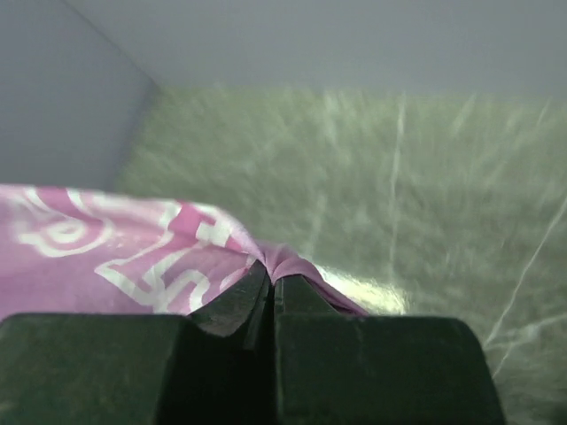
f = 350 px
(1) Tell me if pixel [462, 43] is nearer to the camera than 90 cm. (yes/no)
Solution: yes
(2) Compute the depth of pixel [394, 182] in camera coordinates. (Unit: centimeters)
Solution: 44.0 cm, roughly.
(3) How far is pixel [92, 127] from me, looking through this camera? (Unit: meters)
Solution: The depth is 0.676 m.
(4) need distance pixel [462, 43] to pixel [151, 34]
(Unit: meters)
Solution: They're about 0.498 m apart.
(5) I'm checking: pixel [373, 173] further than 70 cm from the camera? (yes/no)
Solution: no
